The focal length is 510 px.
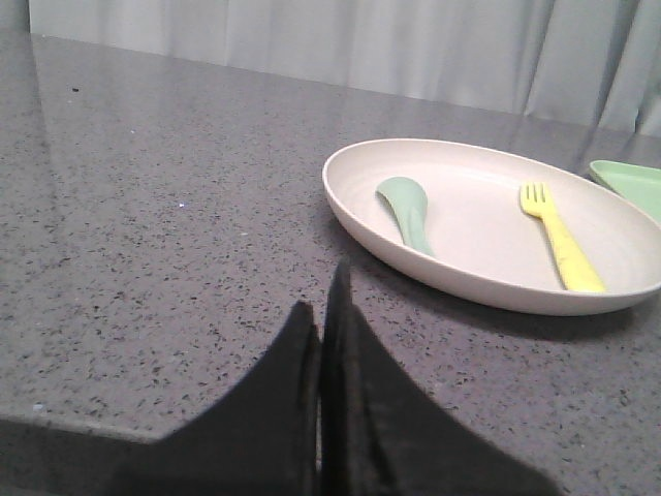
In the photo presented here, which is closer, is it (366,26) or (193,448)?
(193,448)

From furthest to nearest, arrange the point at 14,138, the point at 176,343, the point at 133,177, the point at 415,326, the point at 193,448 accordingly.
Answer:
1. the point at 14,138
2. the point at 133,177
3. the point at 415,326
4. the point at 176,343
5. the point at 193,448

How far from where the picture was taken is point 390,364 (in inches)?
3.58

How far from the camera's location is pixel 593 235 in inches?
14.51

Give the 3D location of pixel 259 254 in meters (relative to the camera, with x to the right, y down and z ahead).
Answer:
(-0.041, 0.017, 0.290)

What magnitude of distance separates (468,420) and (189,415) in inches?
4.21

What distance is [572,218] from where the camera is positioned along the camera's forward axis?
0.39m

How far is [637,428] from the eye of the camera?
21.1 cm

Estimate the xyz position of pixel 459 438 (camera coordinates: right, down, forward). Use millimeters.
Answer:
(17, 29, 69)

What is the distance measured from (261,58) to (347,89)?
5.25 inches

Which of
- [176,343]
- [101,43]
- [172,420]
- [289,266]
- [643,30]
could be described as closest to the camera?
[172,420]

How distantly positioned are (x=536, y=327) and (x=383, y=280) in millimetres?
83

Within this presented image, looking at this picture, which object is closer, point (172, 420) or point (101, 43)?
point (172, 420)

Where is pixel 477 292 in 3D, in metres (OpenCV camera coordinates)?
(0.074, 0.034, 0.256)

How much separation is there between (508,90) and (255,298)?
613 millimetres

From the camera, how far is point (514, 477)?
0.06 m

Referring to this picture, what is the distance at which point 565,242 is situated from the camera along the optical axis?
0.33 meters

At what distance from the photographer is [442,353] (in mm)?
236

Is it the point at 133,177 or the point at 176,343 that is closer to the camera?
the point at 176,343

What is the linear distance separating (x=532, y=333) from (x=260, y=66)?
60.2 centimetres

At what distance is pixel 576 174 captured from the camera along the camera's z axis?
1.728 ft

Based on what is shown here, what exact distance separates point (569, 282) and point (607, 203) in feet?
0.41

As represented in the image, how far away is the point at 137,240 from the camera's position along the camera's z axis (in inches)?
11.25
